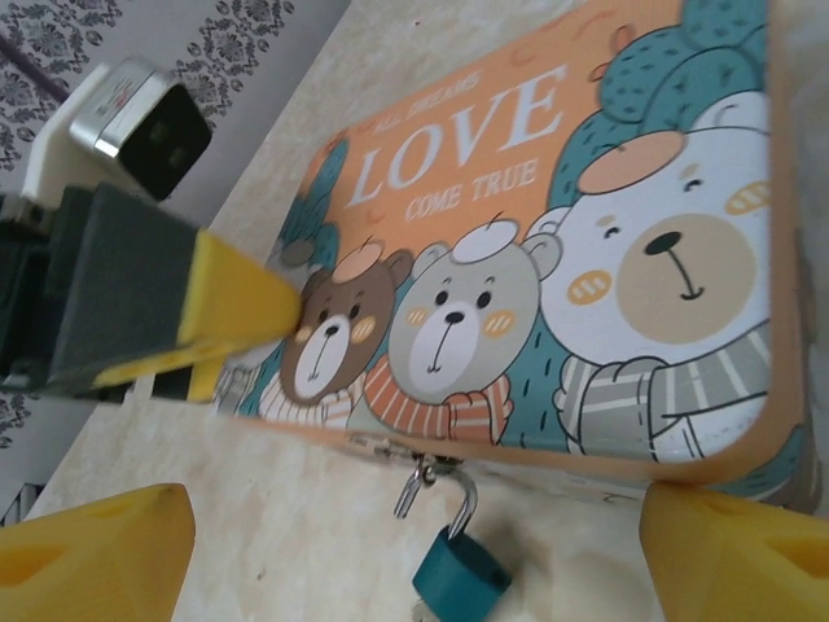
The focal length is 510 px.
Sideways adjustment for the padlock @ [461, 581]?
1.3 cm to the right

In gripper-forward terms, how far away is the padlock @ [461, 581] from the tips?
2.7 cm

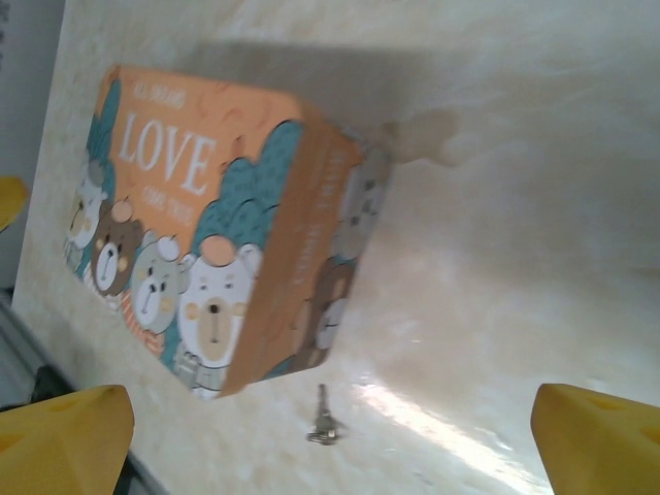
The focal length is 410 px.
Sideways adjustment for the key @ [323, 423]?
0.4 cm to the left

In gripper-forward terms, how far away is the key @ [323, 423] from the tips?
8.7 cm

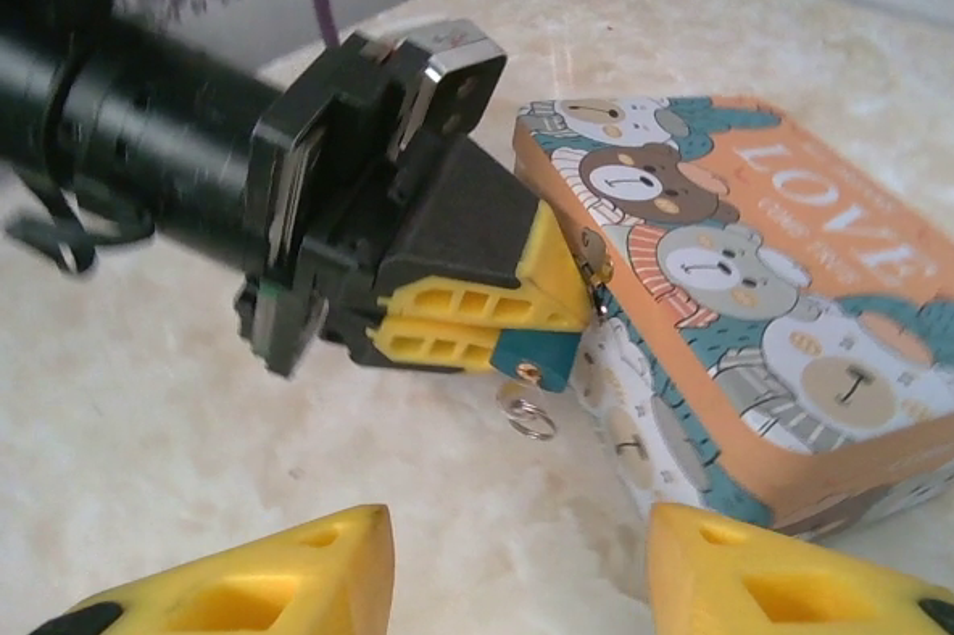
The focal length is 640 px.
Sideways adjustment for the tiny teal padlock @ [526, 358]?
0.3 cm to the right

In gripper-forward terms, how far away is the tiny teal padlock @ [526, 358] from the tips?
9.5 cm

